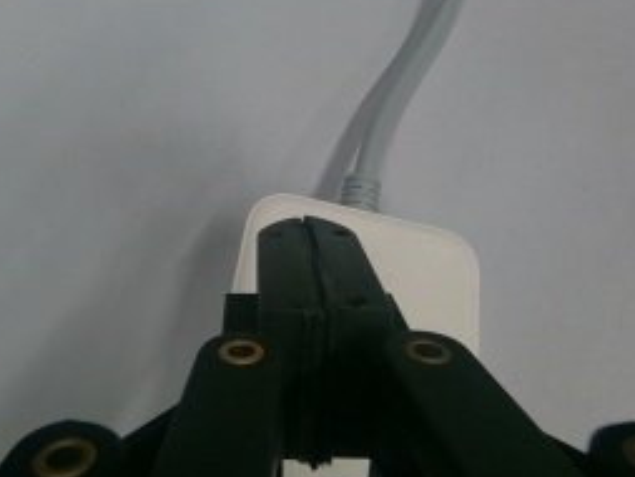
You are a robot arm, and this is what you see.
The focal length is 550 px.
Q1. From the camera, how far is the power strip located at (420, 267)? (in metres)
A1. Measured from the camera, the power strip located at (420, 267) is 0.161 m away.

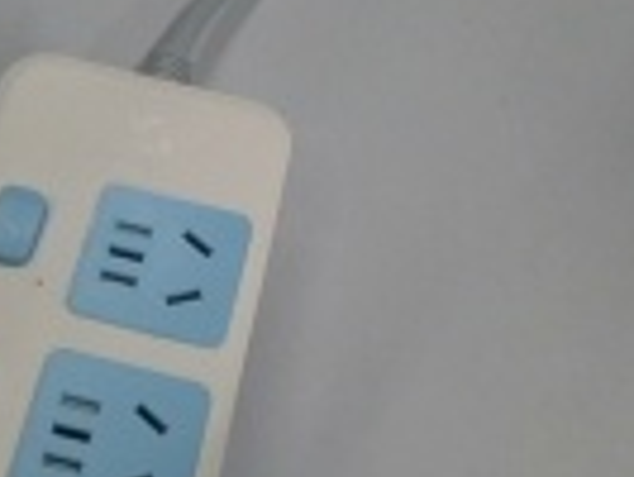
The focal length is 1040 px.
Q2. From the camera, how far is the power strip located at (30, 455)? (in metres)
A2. Measured from the camera, the power strip located at (30, 455) is 0.192 m away.

